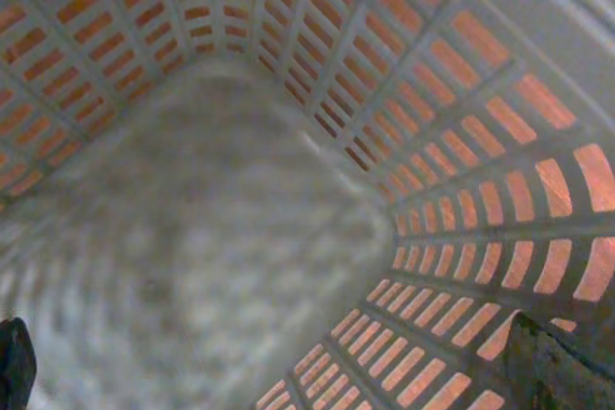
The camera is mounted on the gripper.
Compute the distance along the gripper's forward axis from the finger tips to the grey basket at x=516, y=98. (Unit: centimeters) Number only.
11.5
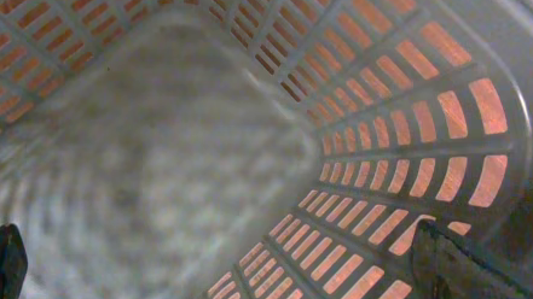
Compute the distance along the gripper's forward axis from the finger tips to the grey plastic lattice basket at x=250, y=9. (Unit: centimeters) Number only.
25.6
